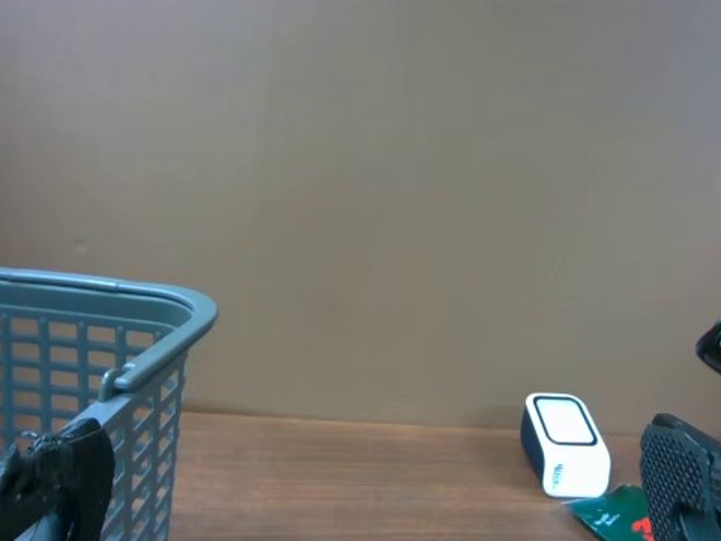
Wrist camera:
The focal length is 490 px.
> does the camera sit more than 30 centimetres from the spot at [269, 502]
Yes
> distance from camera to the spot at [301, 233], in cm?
Roughly 67.8 centimetres from the viewpoint.
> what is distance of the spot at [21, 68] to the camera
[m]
Roughly 0.624 metres from the viewpoint.
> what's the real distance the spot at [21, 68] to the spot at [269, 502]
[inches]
That's roughly 24.0 inches.
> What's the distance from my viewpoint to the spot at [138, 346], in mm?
That's 469 millimetres.
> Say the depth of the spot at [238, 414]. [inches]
The camera is 29.6 inches from the spot at [238, 414].
